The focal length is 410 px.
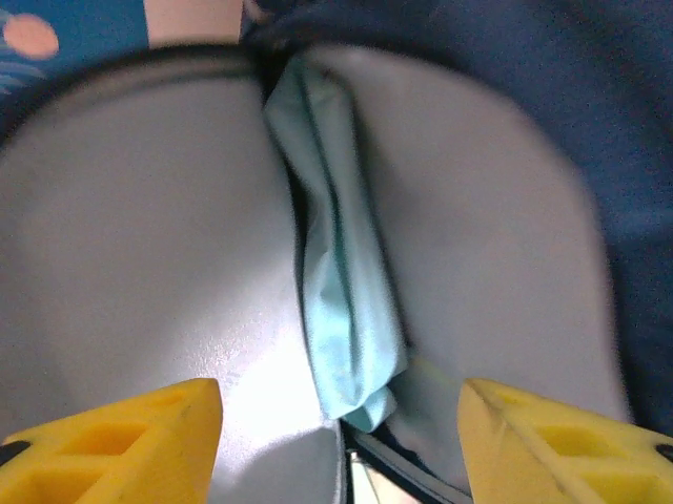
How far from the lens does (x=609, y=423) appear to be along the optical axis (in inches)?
2.75

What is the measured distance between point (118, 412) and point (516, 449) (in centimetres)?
6.9

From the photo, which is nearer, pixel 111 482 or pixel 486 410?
pixel 111 482

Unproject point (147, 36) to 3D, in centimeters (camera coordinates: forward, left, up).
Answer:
(36.1, 16.5, 19.1)

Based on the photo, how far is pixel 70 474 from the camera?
0.193 ft

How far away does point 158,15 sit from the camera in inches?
13.72

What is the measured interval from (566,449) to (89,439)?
8.3 cm

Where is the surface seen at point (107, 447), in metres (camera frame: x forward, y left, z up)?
(0.073, 0.040, -0.035)

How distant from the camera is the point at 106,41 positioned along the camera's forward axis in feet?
1.15

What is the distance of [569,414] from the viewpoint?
73mm

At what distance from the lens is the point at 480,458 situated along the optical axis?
0.267ft

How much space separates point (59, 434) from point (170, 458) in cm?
1.8

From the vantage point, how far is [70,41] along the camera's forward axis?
339 millimetres

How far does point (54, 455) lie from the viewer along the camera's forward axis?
61 mm

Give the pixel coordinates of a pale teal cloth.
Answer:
[346,305]

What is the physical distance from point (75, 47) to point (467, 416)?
41.2 cm
